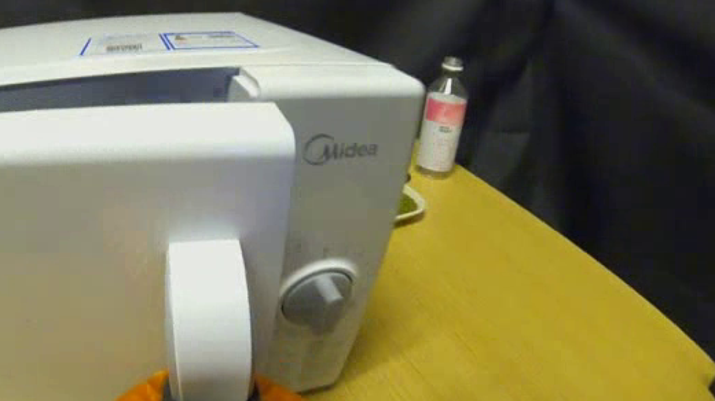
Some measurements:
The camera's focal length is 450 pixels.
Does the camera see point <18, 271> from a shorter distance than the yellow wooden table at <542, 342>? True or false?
True.
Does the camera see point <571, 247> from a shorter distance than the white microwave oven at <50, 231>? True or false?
False.
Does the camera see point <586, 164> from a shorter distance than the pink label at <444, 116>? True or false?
False.
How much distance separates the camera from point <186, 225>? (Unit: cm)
About 10.5 centimetres.
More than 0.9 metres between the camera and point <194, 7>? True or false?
False.
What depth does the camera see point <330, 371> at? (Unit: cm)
About 27.4 centimetres.
